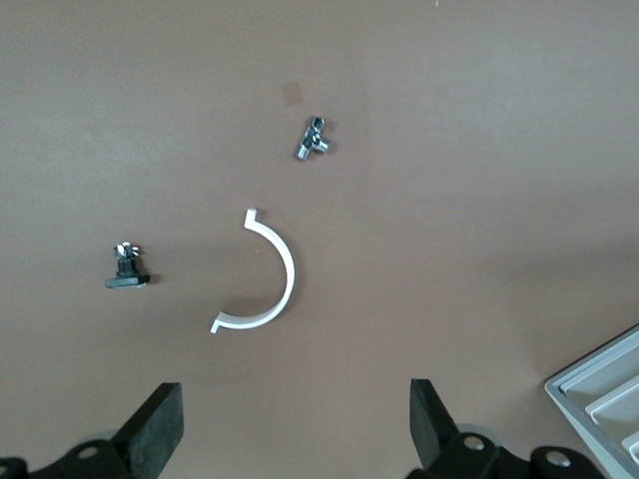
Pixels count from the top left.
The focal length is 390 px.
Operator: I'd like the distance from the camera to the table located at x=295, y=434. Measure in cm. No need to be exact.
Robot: Depth: 63 centimeters.
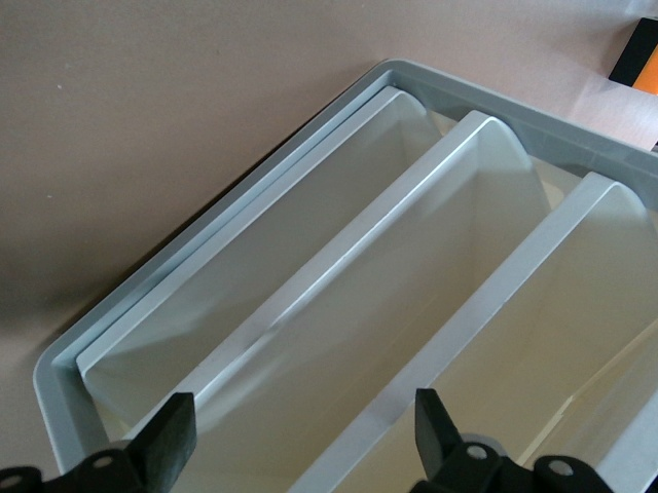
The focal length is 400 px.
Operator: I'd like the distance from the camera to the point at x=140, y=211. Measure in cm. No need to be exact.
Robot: Depth: 22 centimeters.
